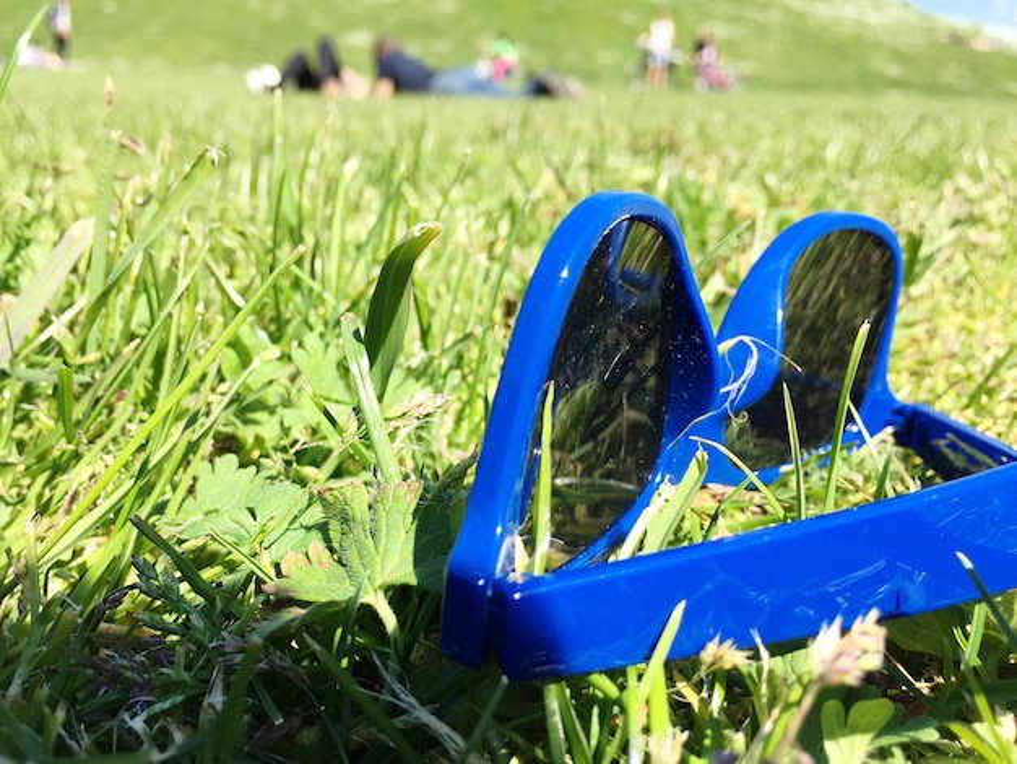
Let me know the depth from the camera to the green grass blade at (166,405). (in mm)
around 197mm
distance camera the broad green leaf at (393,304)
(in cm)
around 19.6cm
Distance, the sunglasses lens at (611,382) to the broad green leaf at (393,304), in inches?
around 1.2in
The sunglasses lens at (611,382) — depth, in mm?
around 194mm
